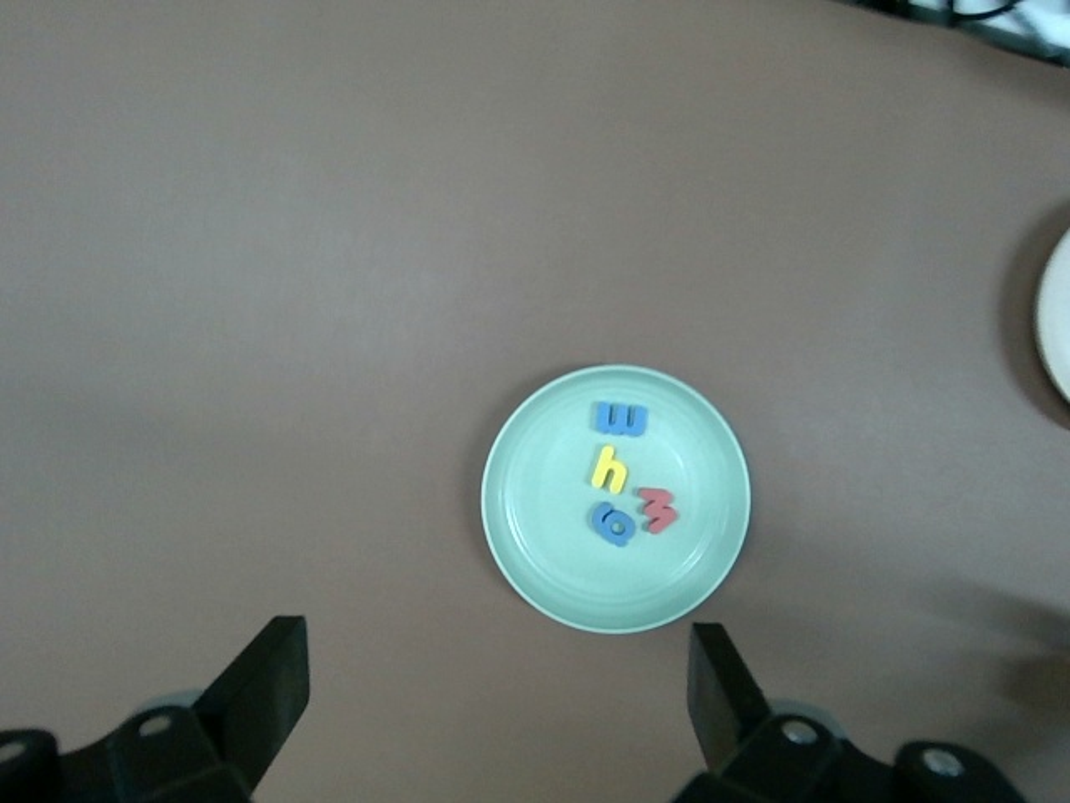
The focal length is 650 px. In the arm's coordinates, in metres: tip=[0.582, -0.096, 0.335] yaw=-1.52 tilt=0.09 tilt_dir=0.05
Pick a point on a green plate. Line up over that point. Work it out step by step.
Green plate: pixel (559, 551)
Going straight down, the gripper lands at: (528, 489)
Error right in the image ≈ 0.023 m
Error up in the image ≈ -0.049 m
Image right, in the arm's axes = (cos(yaw), sin(yaw)) = (cos(-1.52), sin(-1.52)) = (0.051, -0.999)
Image up, in the arm's axes = (-sin(yaw), cos(yaw)) = (0.999, 0.051)
Move = error right × image right + error up × image up = 0.023 × (0.051, -0.999) + (-0.049) × (0.999, 0.051) = (-0.048, -0.025) m
Target = tip + move = (0.582, -0.096) + (-0.048, -0.025) = (0.534, -0.121) m
Length of the move = √((-0.048)² + (-0.025)²) = 0.054 m
Already lined up (within 0.02 m)? 0.054 ≥ 0.02, so no
